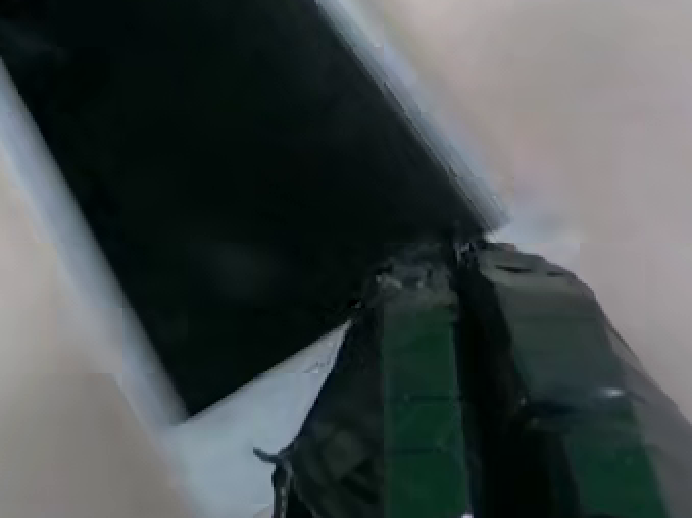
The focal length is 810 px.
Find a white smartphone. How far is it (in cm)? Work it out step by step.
Location: (231, 76)
Edges: (52, 237), (387, 41)
Apparent span = √((387 - 52)² + (237 - 41)²) = 388 px
Real span ≈ 5.7 cm
Distance = focal length × real span / apparent span = 810 × 5.7 / 388 = 11.9 cm
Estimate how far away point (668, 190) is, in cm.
10.8
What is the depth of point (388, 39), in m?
0.122
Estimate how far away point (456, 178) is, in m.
0.113
